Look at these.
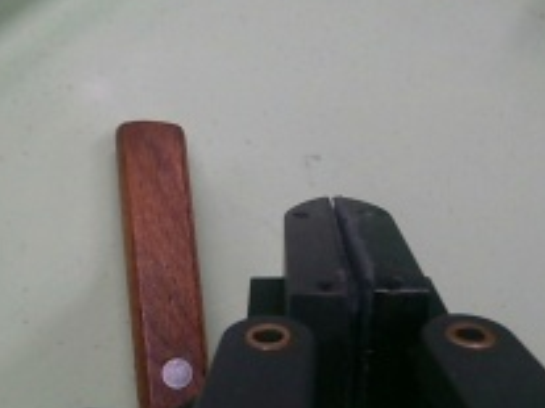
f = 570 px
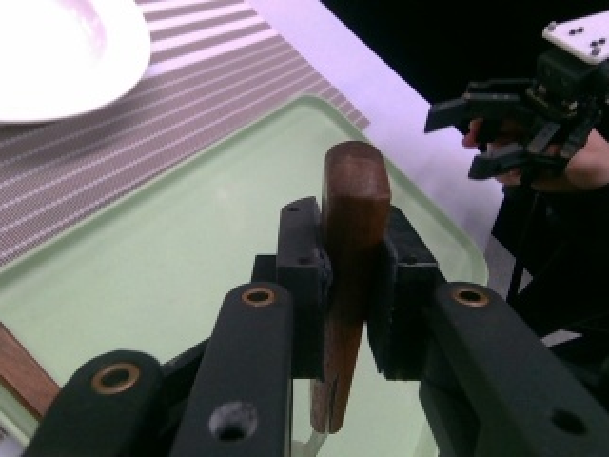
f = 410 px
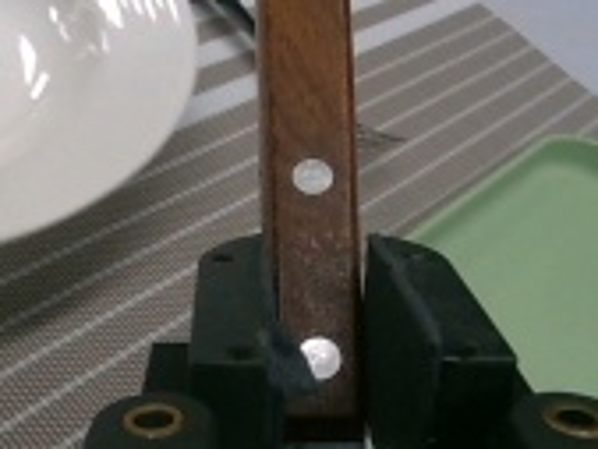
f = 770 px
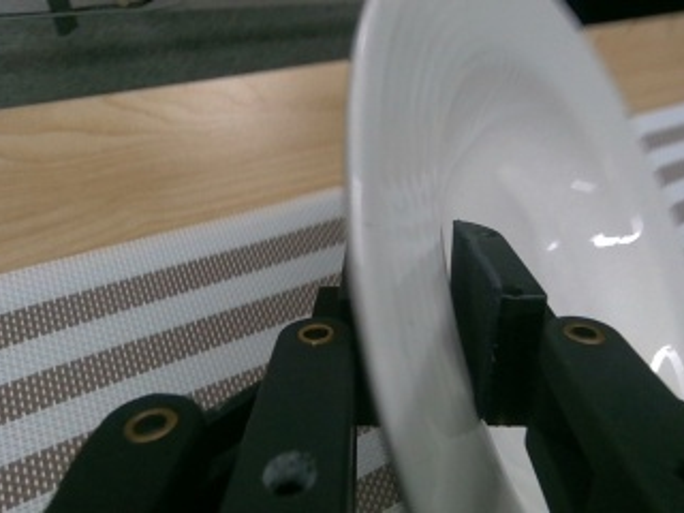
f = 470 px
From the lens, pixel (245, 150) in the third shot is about 28.7cm away.
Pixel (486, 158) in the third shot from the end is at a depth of 30.9cm.
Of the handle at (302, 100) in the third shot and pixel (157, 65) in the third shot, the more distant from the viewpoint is pixel (157, 65) in the third shot.
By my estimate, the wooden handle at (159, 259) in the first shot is 12.4cm from the camera.
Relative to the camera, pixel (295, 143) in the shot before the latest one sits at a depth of 10.2cm.
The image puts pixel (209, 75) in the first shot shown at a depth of 16.4cm.
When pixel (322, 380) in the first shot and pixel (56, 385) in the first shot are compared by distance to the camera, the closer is pixel (322, 380) in the first shot.
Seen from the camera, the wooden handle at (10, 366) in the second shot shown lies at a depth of 18.6cm.
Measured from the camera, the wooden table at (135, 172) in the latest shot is 21.1cm away.
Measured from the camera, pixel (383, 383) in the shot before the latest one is 8.8cm away.
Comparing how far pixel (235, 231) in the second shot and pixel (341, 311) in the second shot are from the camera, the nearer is pixel (341, 311) in the second shot.
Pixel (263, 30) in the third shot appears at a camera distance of 10.9cm.
